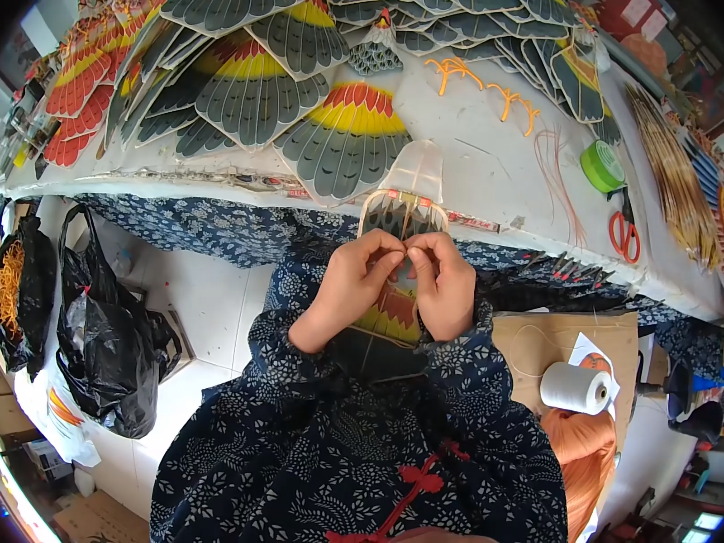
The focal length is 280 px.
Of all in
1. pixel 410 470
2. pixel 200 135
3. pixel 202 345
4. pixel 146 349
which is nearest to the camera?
pixel 410 470

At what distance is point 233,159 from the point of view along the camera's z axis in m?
0.355

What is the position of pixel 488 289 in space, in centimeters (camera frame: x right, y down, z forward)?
(39.3, 5.5, 80.7)

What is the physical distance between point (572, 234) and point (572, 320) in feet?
1.211

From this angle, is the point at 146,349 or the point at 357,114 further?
the point at 146,349

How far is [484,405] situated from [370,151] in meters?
0.353

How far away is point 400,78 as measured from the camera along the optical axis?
1.345ft

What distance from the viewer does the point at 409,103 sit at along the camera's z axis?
1.322 feet

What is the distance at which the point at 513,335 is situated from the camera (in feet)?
1.827

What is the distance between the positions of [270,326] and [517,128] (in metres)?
0.526

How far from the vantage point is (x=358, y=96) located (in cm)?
35.9

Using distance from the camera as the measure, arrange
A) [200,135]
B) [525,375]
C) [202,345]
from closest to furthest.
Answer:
[200,135] → [525,375] → [202,345]

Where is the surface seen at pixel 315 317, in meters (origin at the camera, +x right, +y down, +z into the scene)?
(-0.049, 0.048, 0.288)

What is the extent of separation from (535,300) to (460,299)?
81.2 centimetres

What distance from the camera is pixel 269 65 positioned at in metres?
0.326

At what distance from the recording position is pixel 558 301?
73.1cm

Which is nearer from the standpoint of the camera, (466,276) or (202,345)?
(466,276)

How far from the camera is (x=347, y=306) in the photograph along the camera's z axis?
0.279m

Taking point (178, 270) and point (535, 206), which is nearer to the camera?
point (535, 206)

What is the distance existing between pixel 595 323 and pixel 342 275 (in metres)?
0.802

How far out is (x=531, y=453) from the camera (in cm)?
24.8

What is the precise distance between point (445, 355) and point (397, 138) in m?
0.292

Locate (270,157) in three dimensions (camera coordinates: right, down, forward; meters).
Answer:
(-0.130, -0.161, 0.359)
